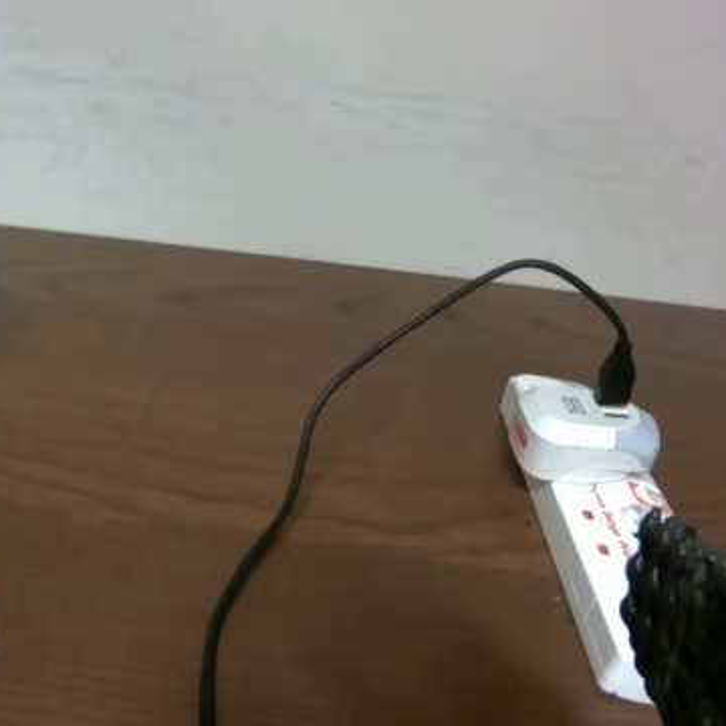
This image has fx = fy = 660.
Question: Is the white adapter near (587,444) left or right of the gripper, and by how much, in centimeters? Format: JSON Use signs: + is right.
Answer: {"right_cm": 14.6}

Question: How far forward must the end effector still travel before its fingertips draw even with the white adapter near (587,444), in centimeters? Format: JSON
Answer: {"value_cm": 20.9}

